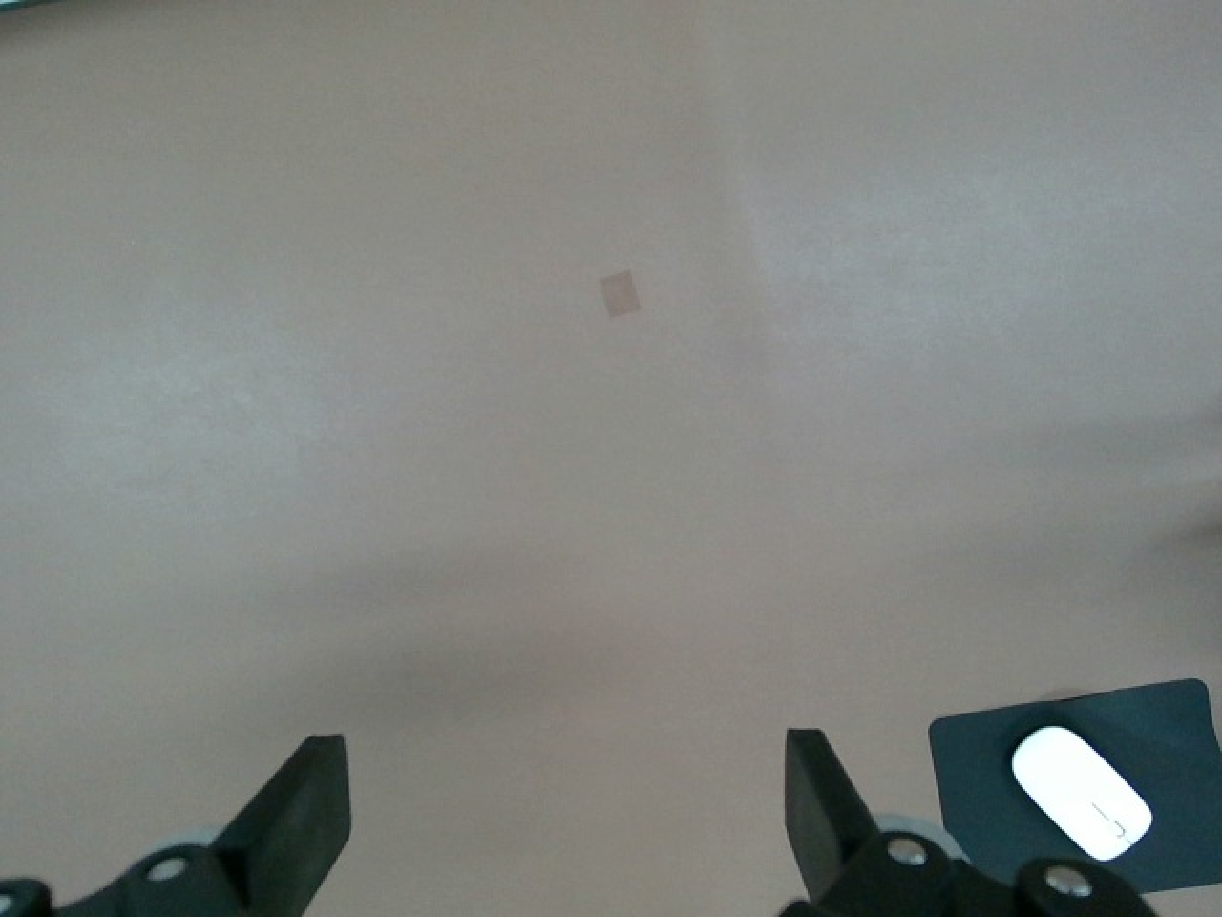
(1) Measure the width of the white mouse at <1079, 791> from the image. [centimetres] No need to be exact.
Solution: 6 centimetres
